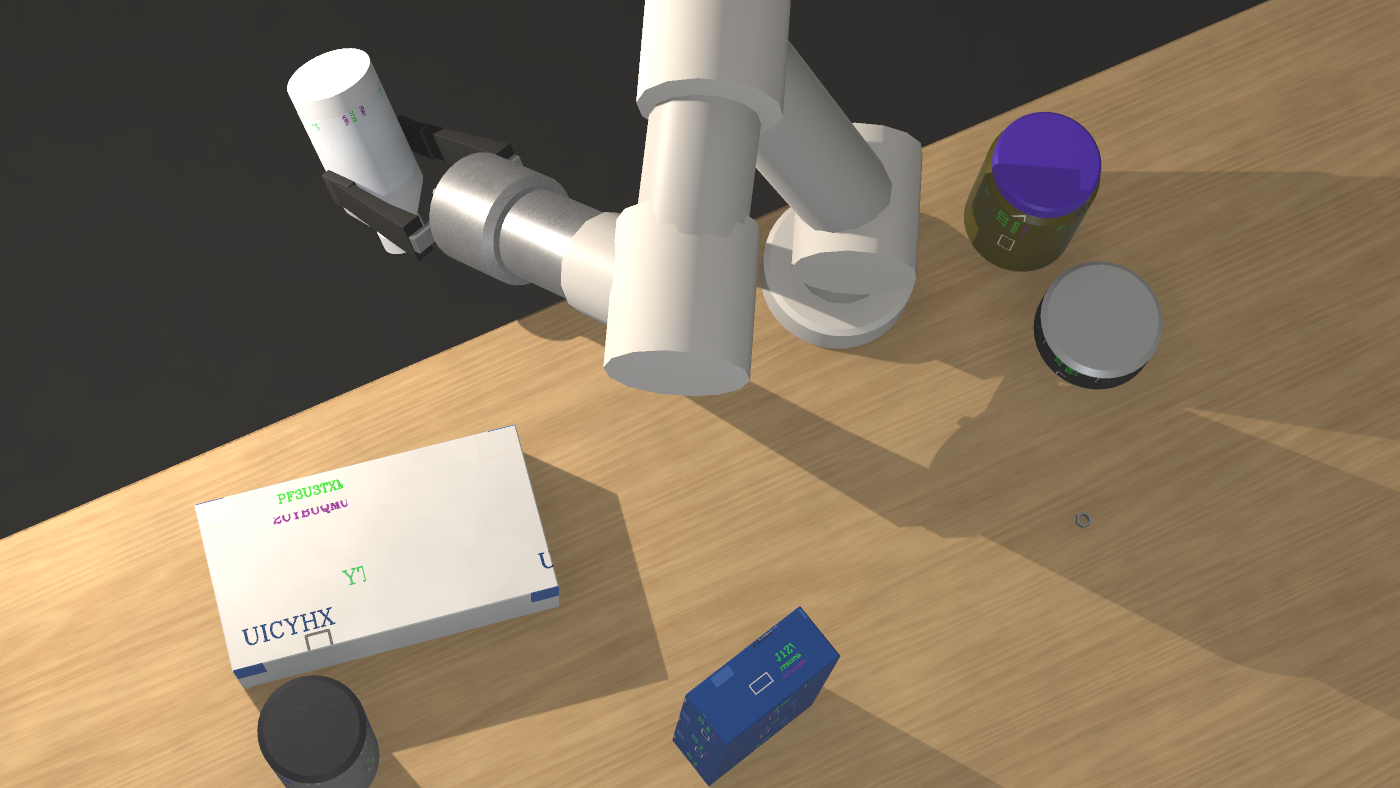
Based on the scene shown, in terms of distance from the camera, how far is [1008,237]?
5.495 ft

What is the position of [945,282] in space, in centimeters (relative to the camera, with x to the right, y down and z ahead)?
(17.2, -7.8, 172.8)

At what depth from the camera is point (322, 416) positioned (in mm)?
1673

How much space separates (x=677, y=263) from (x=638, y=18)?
115.6 centimetres

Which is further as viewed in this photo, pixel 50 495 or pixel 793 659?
pixel 50 495

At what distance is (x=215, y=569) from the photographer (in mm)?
1576

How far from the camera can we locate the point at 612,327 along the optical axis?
4.422ft

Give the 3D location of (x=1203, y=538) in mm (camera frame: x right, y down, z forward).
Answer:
(344, 99, 1684)

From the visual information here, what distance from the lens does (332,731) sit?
4.885ft

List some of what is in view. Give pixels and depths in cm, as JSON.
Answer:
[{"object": "box", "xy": [754, 695], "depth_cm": 146.0}, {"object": "bottle", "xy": [357, 129], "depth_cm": 153.0}]

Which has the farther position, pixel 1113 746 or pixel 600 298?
pixel 1113 746

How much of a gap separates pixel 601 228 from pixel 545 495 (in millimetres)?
325

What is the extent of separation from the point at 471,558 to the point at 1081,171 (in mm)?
476

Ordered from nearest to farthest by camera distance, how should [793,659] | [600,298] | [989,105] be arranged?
[600,298] → [793,659] → [989,105]

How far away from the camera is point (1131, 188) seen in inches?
69.16

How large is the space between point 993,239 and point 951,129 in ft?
2.48

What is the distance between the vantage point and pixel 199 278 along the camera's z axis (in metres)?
2.34

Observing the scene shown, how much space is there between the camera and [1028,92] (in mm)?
2449
